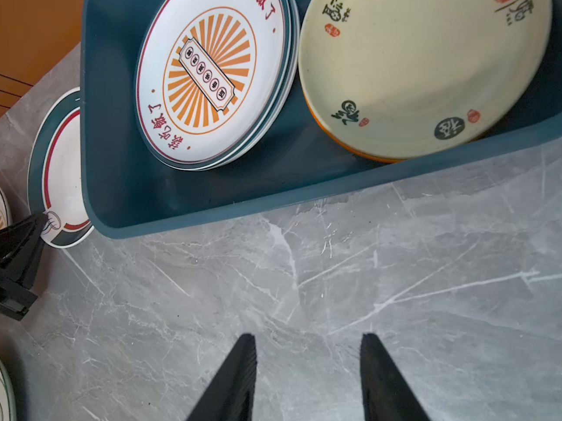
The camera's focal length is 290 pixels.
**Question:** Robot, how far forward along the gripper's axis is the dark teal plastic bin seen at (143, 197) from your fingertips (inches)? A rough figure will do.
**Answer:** The dark teal plastic bin seen at (143, 197) is 7 inches ahead.

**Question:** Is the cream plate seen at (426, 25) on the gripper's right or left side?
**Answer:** That's right.

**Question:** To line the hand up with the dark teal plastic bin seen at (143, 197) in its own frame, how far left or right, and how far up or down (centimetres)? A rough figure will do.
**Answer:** To line the gripper up with the dark teal plastic bin seen at (143, 197) in its own frame, it should move 15 centimetres left and 5 centimetres down.

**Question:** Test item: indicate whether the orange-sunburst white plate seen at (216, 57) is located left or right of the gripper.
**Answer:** Left, I think.

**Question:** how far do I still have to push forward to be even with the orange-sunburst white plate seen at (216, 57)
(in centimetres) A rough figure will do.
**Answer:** Around 22 centimetres forward.

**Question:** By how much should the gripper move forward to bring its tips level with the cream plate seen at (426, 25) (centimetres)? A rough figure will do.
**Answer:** Roughly 16 centimetres ahead of the tips.

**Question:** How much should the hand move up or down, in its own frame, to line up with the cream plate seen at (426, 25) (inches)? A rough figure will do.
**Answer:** For the arm to point straight at the cream plate seen at (426, 25), its up/down shift in the tool frame is 3 inches up.

